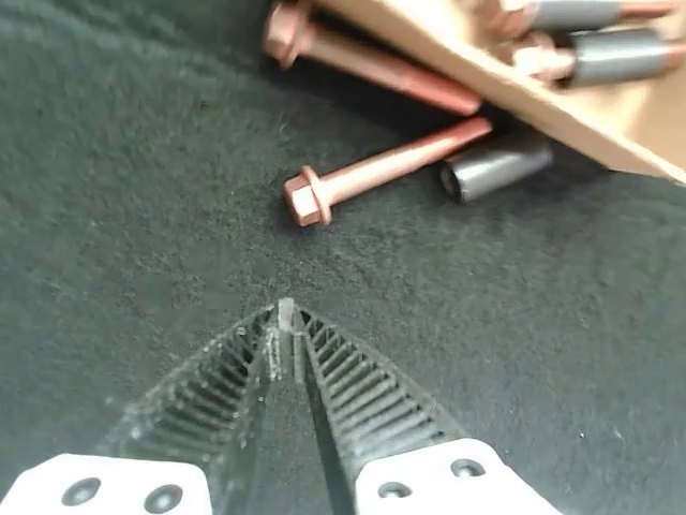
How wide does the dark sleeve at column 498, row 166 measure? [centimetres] ~1.8 centimetres
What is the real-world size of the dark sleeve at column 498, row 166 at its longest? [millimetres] ~41 millimetres
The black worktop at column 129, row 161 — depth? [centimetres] ~15.2 centimetres
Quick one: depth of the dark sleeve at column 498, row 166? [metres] ~0.172 metres
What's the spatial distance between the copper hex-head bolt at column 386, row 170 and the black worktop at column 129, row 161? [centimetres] ~8.2 centimetres
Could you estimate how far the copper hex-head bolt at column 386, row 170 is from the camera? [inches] ~6.4 inches
